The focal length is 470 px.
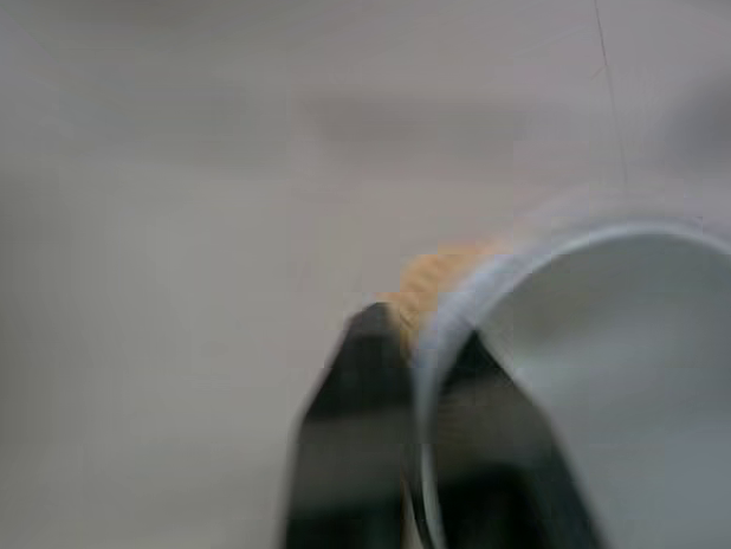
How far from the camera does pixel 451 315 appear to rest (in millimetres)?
74

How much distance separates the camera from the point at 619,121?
20.8 centimetres

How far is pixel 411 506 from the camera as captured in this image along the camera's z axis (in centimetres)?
5.8

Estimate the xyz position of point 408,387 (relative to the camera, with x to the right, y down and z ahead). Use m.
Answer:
(0.006, 0.016, 0.065)

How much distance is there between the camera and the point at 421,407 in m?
0.07

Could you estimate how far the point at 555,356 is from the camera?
0.10 m

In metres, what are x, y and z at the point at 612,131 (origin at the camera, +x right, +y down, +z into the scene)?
(0.109, -0.063, 0.206)

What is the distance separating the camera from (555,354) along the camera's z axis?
0.10 m

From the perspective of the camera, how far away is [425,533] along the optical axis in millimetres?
64

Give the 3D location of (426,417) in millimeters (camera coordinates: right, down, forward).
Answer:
(9, 20, 66)

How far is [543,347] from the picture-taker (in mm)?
96

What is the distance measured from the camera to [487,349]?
70mm
